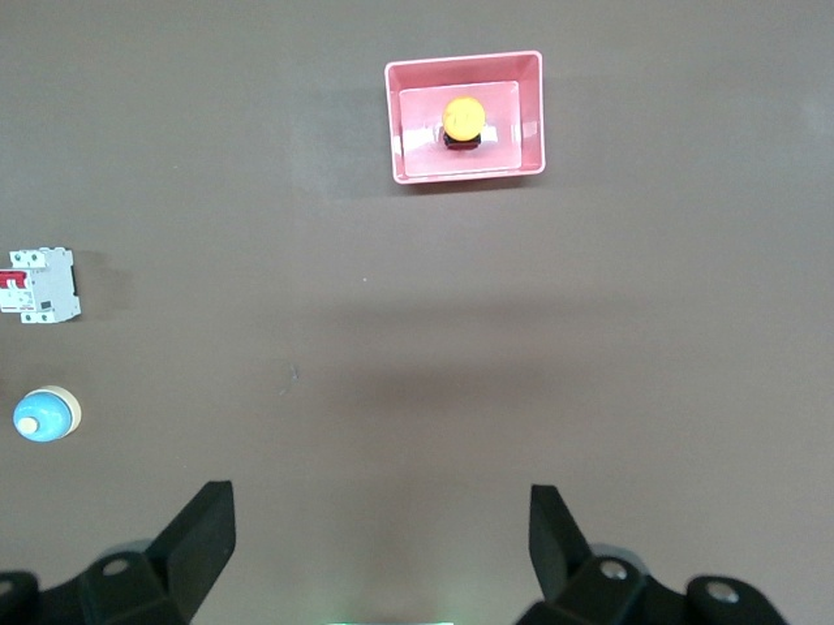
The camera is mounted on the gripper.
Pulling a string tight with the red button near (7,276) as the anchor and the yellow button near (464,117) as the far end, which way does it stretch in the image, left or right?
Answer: right
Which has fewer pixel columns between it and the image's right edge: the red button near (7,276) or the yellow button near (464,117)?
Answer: the yellow button
